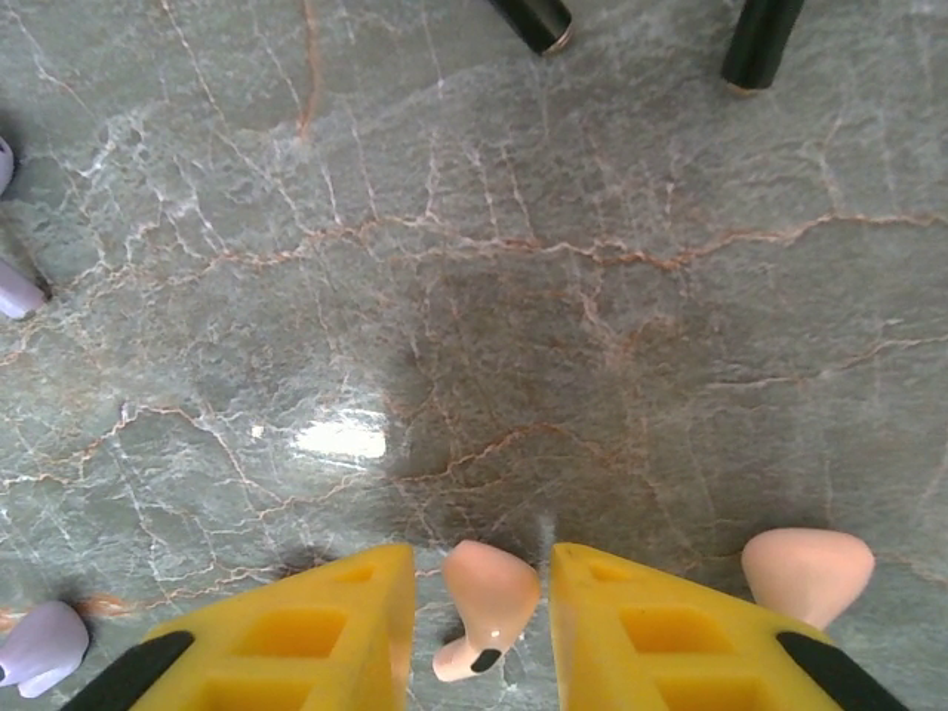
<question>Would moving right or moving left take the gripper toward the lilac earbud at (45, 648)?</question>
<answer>left</answer>
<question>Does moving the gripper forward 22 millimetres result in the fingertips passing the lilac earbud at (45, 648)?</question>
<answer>Yes.</answer>
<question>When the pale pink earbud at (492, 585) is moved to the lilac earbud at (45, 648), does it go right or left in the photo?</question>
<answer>left</answer>
